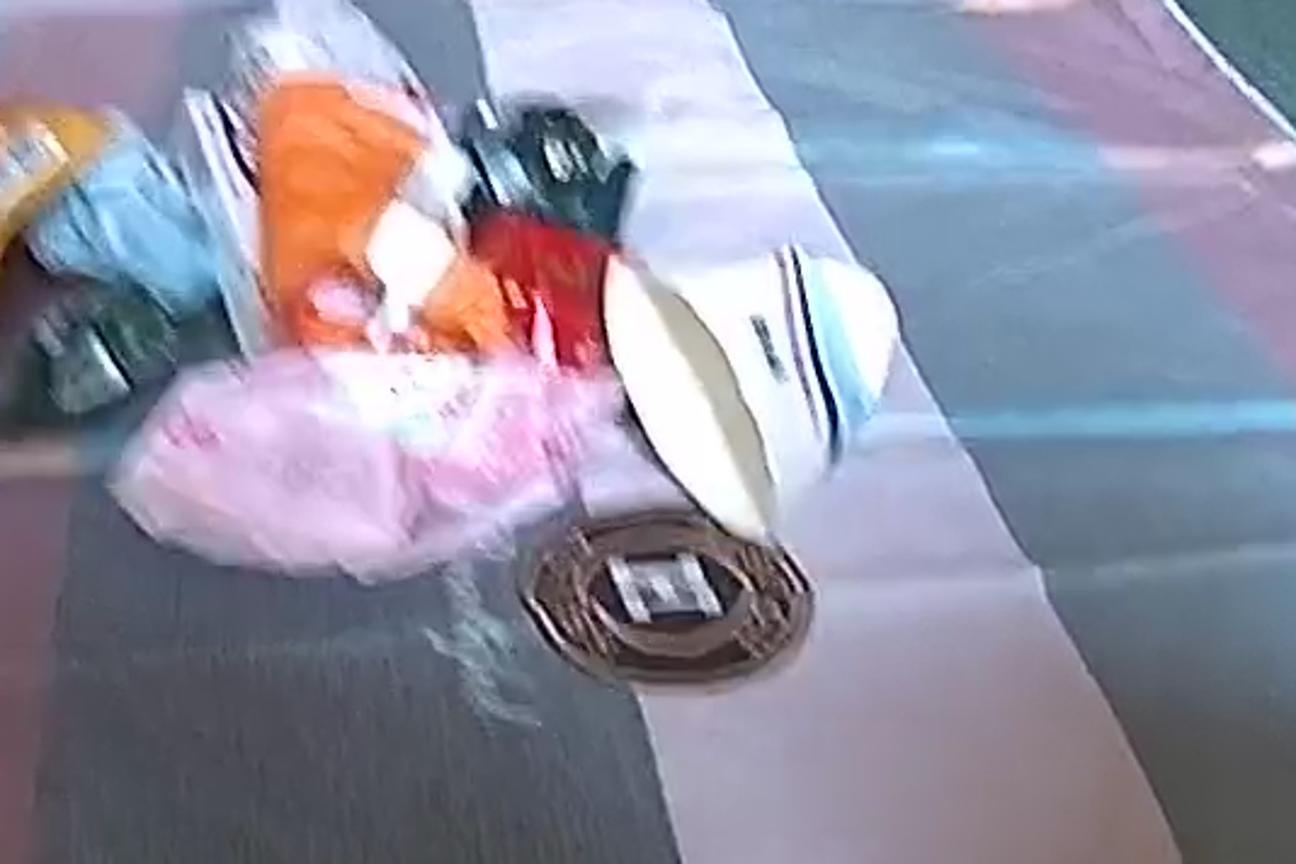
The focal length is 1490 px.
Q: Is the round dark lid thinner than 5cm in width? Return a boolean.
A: false
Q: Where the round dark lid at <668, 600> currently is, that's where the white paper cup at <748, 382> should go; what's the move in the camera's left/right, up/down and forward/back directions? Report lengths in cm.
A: 2.5cm left, then 6.3cm down, then 1.0cm back
